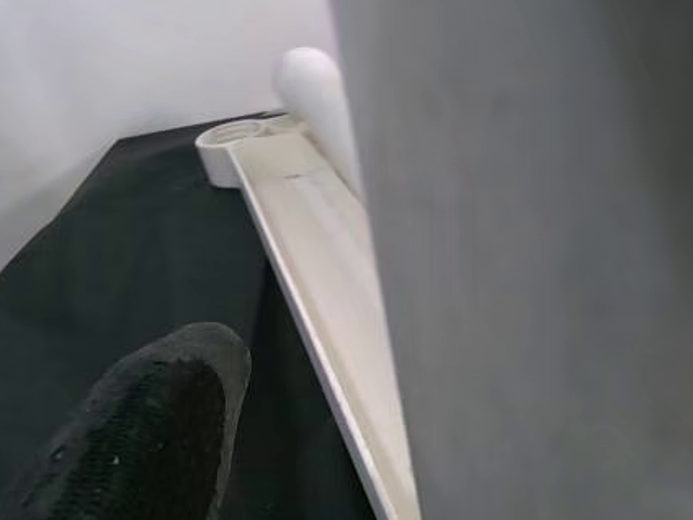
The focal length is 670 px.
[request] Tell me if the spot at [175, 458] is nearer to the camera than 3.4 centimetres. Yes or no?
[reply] No
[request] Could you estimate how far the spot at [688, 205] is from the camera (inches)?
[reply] That's 4.1 inches.
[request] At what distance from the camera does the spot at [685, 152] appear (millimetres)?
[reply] About 105 millimetres.
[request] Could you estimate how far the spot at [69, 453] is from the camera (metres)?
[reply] Depth: 0.072 metres.
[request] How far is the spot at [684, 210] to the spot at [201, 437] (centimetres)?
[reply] Best guess: 8.3 centimetres.
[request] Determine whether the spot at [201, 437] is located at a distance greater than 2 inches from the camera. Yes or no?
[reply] Yes
